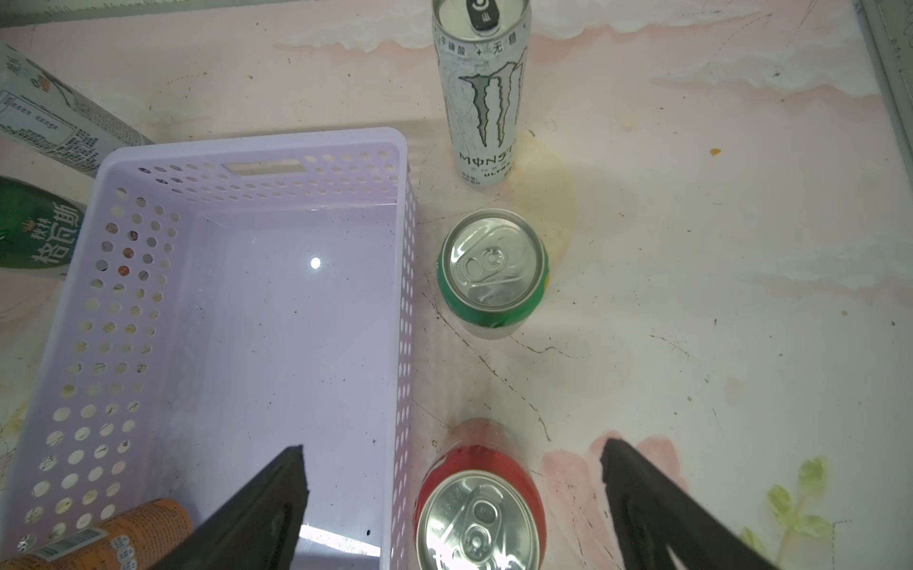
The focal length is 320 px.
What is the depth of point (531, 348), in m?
0.269
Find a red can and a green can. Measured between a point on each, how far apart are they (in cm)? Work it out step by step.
Red can: at (480, 513), depth ≈ 14.5 cm
Green can: at (492, 262), depth ≈ 17.2 cm
Gap in the image plane ≈ 10.8 cm
Depth gap = 17.2 - 14.5 = 2.7 cm
Distance = √(gap in the image plane² + depth gap²) = √(10.8² + 2.7²) = 11.1 cm
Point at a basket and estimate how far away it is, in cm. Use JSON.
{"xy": [229, 343], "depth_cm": 29.7}
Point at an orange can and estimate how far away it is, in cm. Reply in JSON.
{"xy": [128, 543], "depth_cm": 21.6}
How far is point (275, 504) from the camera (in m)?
0.080
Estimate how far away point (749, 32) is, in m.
0.318
